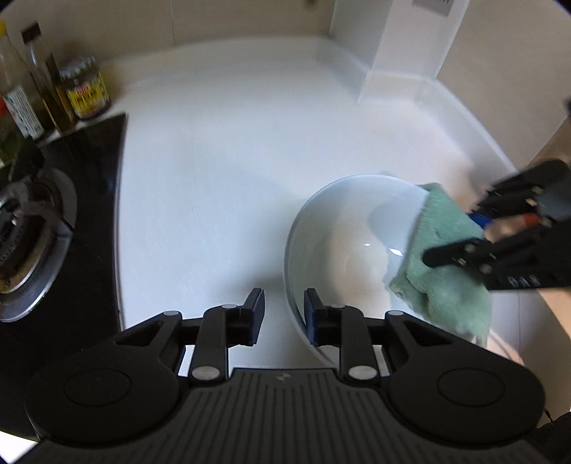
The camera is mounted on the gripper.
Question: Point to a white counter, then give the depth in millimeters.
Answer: 221,171, 288 millimeters

